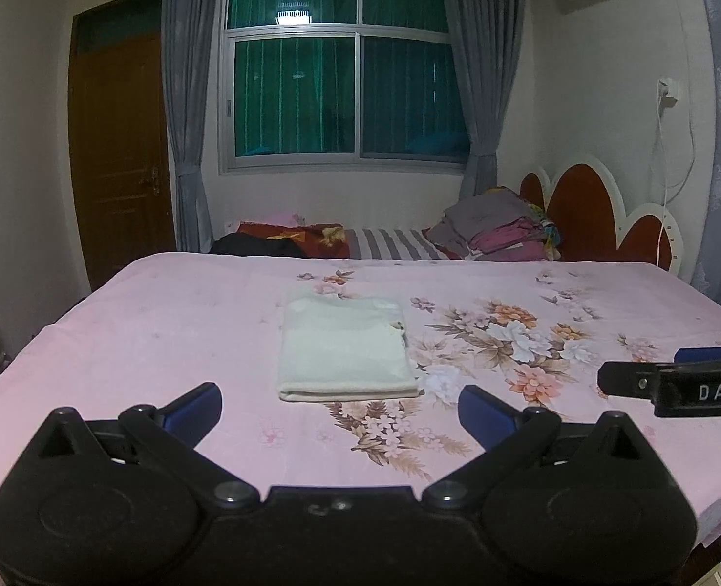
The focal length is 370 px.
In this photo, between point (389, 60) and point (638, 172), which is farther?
point (389, 60)

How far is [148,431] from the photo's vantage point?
74 mm

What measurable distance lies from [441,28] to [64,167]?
2716 millimetres

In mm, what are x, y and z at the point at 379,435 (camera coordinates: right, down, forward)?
(23, 159, 386)

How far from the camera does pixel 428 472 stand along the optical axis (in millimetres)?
336

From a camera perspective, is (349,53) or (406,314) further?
(349,53)

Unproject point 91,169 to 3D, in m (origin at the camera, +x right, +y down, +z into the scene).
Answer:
(-1.798, -0.850, 1.843)

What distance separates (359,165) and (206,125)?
3.250ft

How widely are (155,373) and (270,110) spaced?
1989 mm

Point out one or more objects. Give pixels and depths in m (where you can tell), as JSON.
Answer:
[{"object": "folded cloth", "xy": [343, 353], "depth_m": 0.489}, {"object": "bed", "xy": [155, 321], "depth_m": 0.568}, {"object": "window", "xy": [346, 72]}]

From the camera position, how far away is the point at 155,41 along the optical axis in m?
1.602

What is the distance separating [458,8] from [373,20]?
550 mm

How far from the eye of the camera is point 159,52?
1639mm

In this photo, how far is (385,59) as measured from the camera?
6.327 feet

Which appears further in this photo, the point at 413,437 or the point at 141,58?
the point at 141,58

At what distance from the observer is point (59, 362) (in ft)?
1.337

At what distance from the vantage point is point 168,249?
211.2 cm

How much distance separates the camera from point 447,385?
1.553 ft
